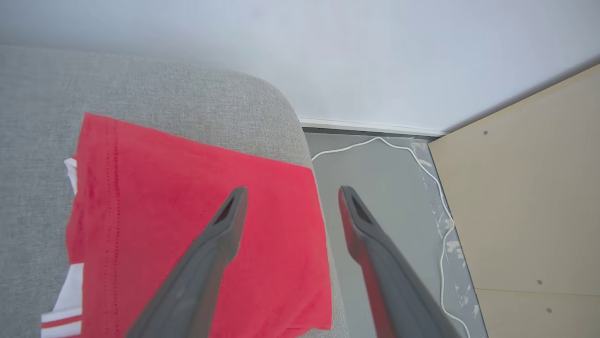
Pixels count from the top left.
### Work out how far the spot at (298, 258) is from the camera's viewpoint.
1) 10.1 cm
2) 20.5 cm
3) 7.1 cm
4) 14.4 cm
2

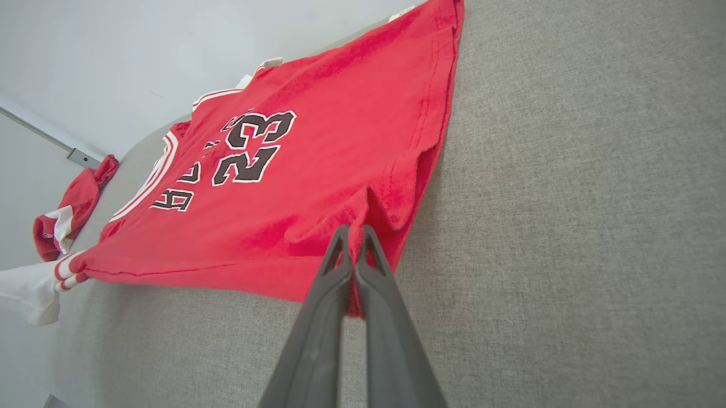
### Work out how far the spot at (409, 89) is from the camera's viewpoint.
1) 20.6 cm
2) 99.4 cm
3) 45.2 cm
1

